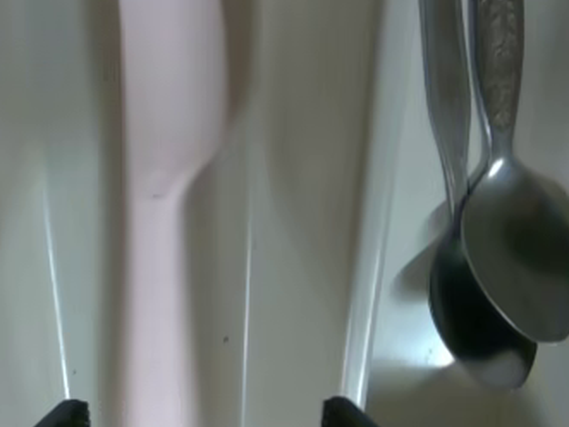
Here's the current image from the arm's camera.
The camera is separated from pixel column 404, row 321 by 16 cm.
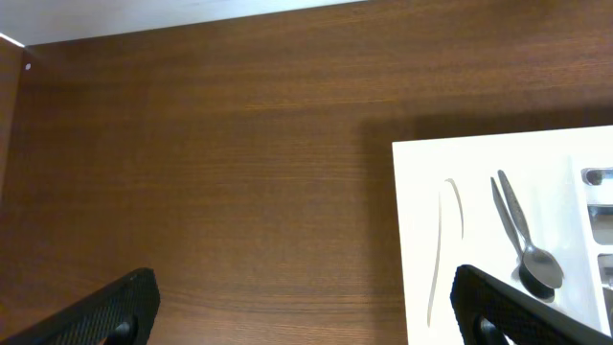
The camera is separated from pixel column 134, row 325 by 8 cm.
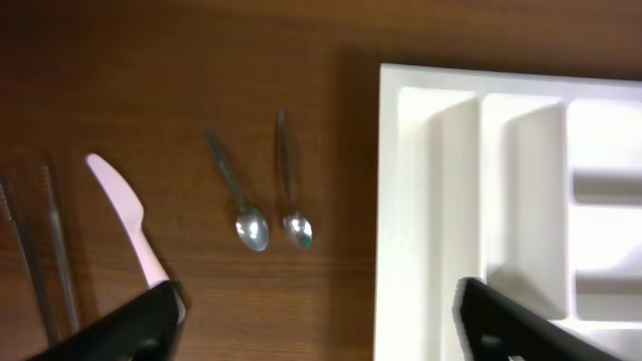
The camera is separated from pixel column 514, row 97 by 30 cm.
